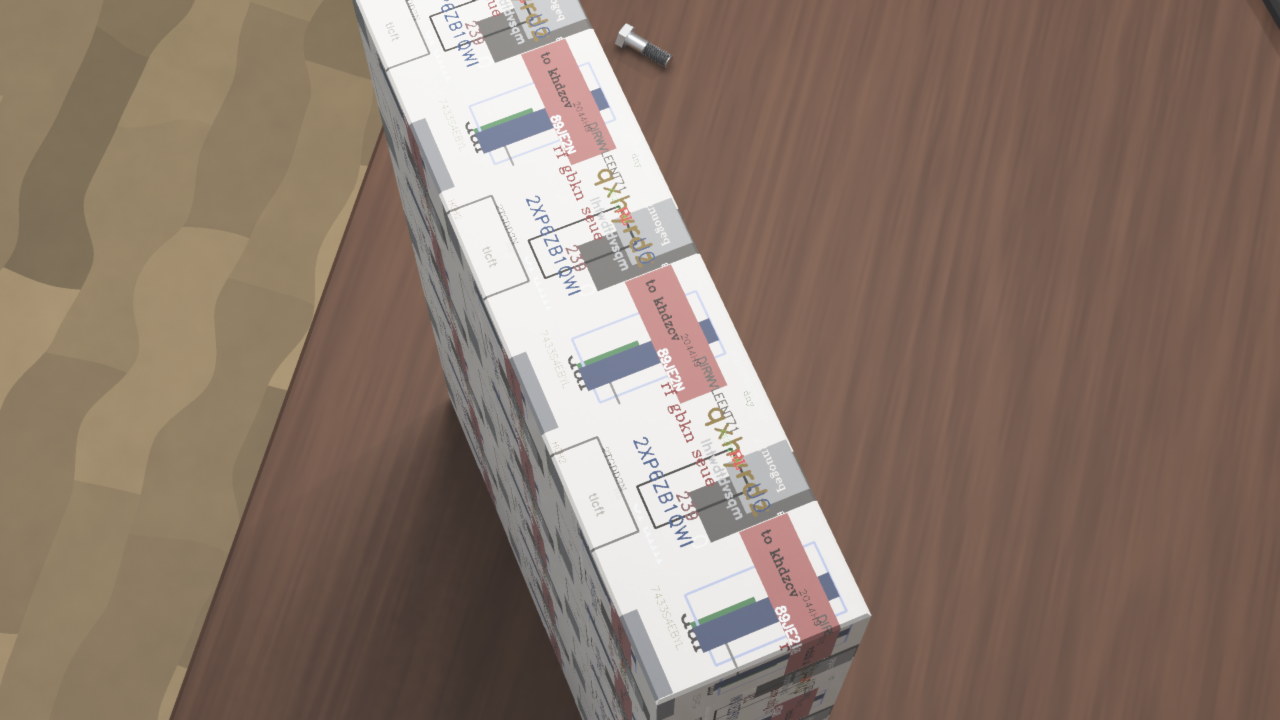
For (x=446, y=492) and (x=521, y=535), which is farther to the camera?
(x=446, y=492)

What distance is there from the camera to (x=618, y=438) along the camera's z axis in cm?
45.8

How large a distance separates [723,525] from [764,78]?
0.408m

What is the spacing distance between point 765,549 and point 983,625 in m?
0.315

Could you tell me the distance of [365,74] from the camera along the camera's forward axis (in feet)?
5.156

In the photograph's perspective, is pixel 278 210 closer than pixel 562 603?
No

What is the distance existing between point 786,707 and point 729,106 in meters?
0.372

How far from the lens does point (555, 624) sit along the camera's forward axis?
2.203 ft

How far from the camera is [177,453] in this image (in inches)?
57.32

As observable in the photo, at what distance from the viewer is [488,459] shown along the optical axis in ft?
2.248

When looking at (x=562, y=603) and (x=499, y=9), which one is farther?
(x=562, y=603)

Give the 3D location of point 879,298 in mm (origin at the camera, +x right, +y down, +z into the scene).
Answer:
(94, -24, 791)

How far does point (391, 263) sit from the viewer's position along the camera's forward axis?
796 millimetres

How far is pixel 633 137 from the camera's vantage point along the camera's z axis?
1.595 feet

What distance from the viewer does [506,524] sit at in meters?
0.728

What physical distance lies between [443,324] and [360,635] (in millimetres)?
152

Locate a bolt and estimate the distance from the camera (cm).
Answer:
[642, 45], 82.5 cm

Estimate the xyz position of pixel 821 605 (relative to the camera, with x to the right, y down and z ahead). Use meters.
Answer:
(0.040, 0.054, 0.443)
